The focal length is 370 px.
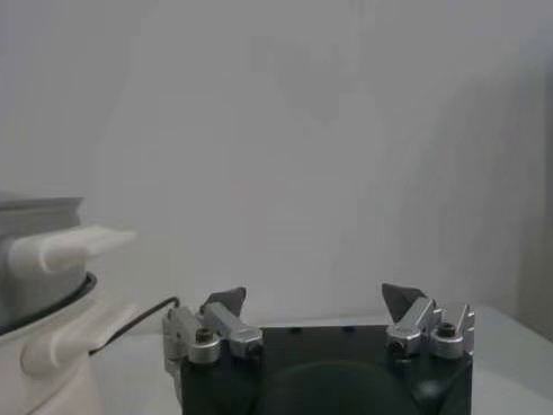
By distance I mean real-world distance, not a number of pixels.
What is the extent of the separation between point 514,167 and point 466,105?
0.13m

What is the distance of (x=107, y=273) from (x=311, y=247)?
30.8 centimetres

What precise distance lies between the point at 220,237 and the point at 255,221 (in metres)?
0.06

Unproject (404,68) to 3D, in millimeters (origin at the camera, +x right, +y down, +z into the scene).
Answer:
(193, -208, 545)

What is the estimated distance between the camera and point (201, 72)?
54.5cm

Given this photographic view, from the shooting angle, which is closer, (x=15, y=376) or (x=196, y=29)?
(x=15, y=376)

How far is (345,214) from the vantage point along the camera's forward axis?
0.56 meters

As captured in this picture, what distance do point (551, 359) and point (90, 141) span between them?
0.66 m

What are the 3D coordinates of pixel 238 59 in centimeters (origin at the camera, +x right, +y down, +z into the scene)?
(-5.4, -21.3, 54.2)

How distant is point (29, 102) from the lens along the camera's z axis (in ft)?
1.81

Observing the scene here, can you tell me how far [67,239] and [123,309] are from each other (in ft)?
0.25

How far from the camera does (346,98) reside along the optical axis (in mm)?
548

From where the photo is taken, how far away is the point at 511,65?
54.6 centimetres

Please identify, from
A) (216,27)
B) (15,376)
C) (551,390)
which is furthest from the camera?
(216,27)

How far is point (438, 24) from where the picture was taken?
0.54 metres

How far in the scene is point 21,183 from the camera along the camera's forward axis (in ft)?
1.87

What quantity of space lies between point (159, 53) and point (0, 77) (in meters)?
0.22

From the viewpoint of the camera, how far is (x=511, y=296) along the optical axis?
1.879ft

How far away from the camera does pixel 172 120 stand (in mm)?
552

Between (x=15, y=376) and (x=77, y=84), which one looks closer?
(x=15, y=376)

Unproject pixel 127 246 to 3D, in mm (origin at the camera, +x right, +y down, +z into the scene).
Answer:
(-220, 58, 569)

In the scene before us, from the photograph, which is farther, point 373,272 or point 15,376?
point 373,272

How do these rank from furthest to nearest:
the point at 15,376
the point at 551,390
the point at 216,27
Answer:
1. the point at 216,27
2. the point at 551,390
3. the point at 15,376
